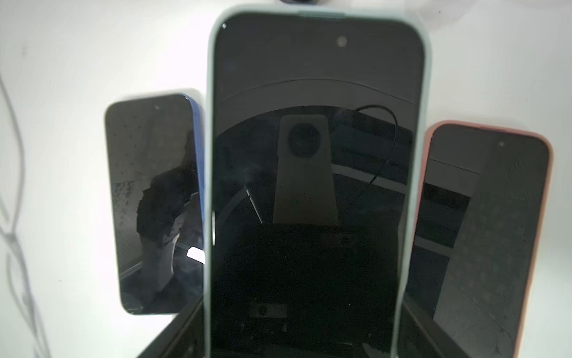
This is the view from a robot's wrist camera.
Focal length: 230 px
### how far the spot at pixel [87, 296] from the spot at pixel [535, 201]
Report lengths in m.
Roughly 0.329 meters in a straight line.

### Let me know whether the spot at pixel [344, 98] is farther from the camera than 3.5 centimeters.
yes

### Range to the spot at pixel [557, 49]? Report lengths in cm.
The spot at pixel [557, 49] sits about 14.6 centimeters away.

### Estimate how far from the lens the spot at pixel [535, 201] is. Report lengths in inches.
I'd estimate 5.6 inches.

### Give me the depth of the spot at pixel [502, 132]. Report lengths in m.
Estimated at 0.142 meters.

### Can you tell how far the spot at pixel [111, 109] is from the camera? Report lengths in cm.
Depth: 18.5 centimeters.

